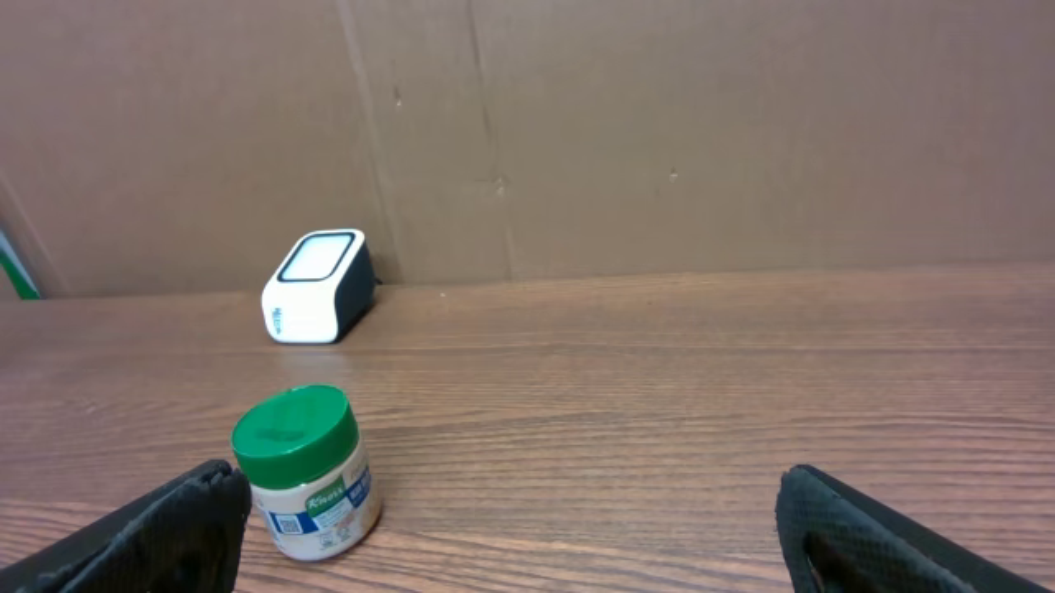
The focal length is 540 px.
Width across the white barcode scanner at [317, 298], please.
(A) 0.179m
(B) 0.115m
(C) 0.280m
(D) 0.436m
B
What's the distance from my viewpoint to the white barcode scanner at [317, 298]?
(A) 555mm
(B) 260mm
A
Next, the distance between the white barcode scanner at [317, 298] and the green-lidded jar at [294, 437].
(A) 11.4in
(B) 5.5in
A
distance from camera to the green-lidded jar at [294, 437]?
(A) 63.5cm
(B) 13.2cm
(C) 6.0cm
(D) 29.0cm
D
